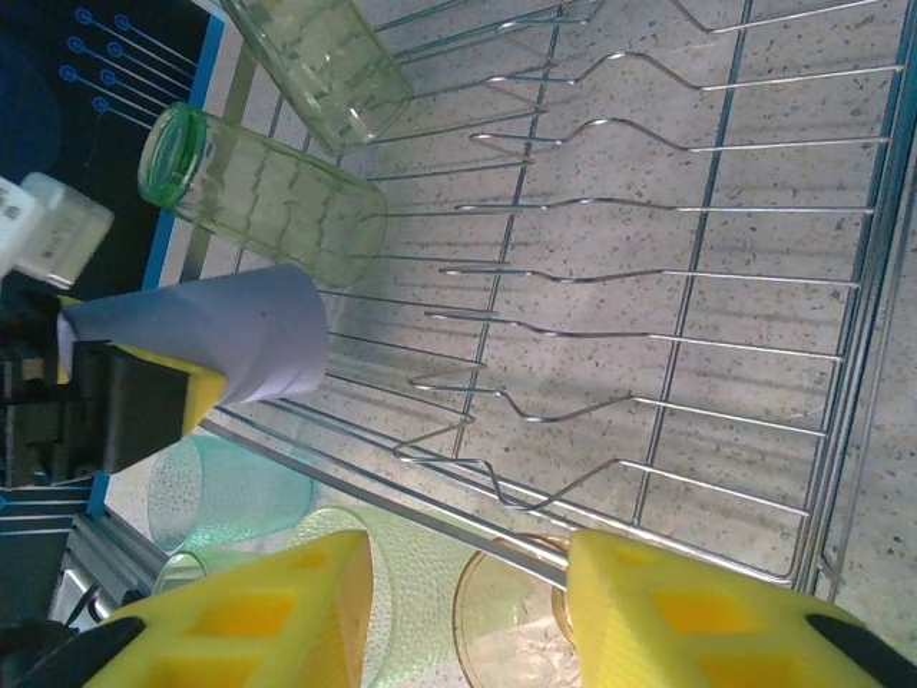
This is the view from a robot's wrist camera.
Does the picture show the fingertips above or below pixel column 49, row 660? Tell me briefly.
The fingertips appear above pixel column 49, row 660 in the picture.
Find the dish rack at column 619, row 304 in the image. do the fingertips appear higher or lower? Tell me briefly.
In the image, the fingertips appear lower than the dish rack at column 619, row 304.
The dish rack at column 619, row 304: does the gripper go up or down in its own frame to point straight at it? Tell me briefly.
The gripper should go down.
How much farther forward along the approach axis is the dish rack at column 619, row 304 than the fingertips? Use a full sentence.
The dish rack lies ahead of the gripper tips, along the gripper axis, by 8.5 inches.
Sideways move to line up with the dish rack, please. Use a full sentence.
To be in line with the dish rack, the fingertips should slide 3.3 inches right.
